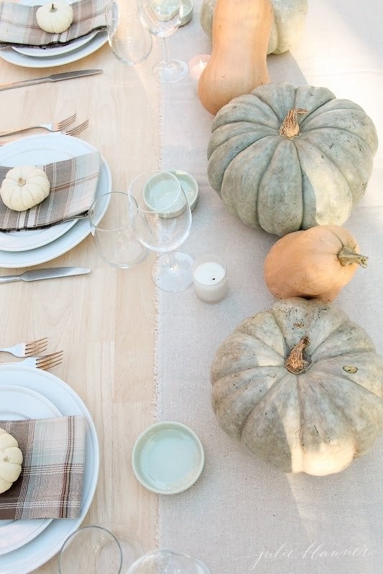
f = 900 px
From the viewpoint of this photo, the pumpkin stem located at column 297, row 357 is 1.2 m away.
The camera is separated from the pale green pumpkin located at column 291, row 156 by 1.3 m.
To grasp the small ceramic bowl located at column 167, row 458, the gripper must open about 0.1 m.
